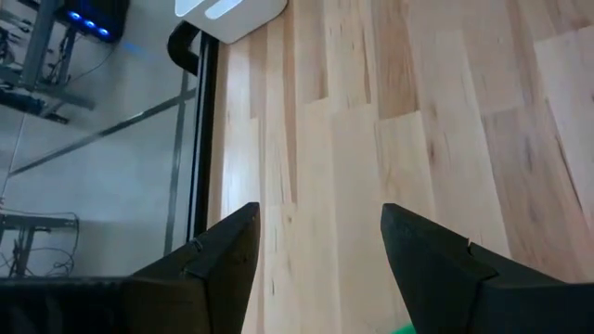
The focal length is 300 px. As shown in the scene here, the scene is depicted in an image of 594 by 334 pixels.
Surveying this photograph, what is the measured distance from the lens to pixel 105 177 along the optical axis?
7.980ft

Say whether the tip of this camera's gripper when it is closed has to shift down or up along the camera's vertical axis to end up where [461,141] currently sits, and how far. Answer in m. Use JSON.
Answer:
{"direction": "up", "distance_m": 0.042}

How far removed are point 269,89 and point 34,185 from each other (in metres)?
4.039

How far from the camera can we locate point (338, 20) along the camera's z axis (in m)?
0.346

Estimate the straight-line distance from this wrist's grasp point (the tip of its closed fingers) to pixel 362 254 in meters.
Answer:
0.174

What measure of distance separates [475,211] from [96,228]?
8.947ft

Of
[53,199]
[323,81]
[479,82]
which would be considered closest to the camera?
[479,82]

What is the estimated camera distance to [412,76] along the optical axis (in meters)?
0.281

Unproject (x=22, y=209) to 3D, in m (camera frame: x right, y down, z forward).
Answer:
(-3.015, 0.432, 3.244)

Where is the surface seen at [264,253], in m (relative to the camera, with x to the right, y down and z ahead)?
(-0.037, 0.091, 0.326)

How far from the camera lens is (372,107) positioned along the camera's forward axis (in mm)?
296

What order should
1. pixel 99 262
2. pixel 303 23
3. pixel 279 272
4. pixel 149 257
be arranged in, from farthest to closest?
pixel 99 262 > pixel 149 257 > pixel 303 23 > pixel 279 272

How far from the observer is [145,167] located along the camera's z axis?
7.016 ft

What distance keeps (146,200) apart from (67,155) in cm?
162.3

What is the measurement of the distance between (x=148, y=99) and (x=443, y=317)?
103.78 inches

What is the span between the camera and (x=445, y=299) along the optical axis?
7.1 cm

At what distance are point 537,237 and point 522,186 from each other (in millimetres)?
36

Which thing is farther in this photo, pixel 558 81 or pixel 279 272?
pixel 279 272

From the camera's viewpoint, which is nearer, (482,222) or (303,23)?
(482,222)

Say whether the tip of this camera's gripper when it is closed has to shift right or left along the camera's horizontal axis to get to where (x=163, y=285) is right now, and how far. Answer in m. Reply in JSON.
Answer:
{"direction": "left", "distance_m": 0.029}

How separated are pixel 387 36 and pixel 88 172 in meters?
3.017

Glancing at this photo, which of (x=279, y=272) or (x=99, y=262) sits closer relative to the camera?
(x=279, y=272)

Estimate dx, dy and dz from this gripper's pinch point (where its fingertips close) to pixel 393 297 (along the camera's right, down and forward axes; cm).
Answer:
(6.7, 8.6, 13.5)

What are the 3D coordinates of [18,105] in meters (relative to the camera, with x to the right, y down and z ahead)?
(-2.649, -0.607, 2.805)

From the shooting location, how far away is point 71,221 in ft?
8.270

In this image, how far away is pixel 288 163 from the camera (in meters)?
0.338

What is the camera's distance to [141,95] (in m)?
2.420
